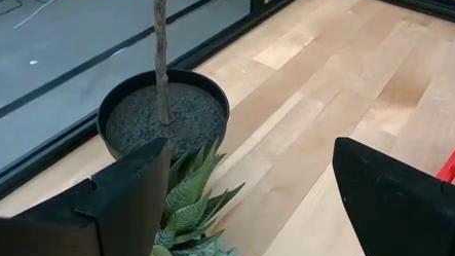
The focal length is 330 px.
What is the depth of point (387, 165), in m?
0.079
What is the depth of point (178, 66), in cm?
50.7
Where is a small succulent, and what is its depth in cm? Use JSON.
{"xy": [191, 206], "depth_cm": 23.1}
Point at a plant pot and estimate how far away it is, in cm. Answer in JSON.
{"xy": [129, 126], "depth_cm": 31.3}
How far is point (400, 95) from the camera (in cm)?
47.5
